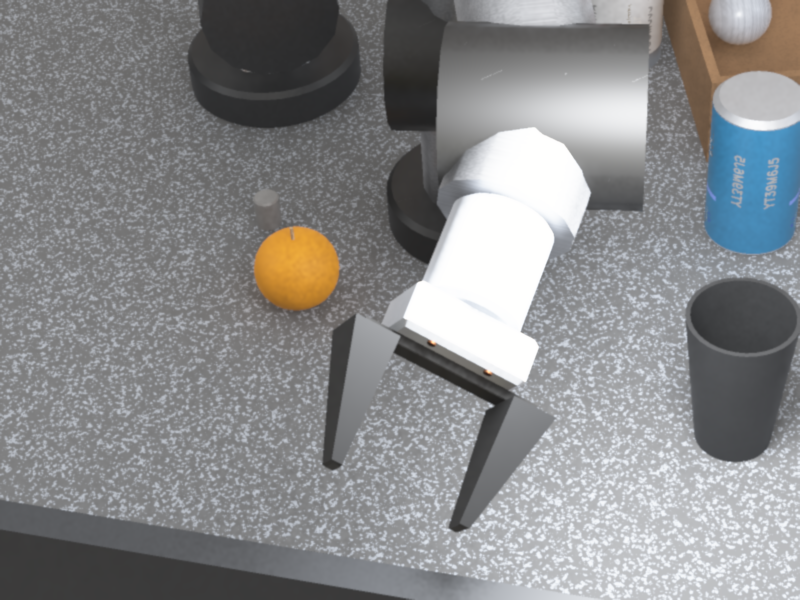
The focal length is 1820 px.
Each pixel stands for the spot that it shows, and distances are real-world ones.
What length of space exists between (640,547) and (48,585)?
0.363m

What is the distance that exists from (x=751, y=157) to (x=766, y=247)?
8.5 cm

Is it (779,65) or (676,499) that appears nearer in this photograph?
(676,499)

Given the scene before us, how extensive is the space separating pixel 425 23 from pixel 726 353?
0.311 metres

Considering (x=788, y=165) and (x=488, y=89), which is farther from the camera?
(x=788, y=165)

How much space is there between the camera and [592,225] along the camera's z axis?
1.354 meters

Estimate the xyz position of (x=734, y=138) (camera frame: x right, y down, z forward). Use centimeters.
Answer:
(23.0, -11.1, 125.0)

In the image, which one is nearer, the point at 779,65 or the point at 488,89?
the point at 488,89

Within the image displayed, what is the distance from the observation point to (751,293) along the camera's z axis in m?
1.149

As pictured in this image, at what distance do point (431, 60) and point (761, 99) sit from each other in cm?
23.2

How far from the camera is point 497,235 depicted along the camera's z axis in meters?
0.955

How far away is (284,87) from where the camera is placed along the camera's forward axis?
144.5cm

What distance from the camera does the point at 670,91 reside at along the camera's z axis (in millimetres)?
1469

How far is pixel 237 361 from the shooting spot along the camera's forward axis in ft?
4.170

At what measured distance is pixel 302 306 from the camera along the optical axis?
1.283 meters

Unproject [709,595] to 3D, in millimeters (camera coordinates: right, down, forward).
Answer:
(187, 179, 1099)

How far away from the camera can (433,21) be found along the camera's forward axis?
122.6 centimetres
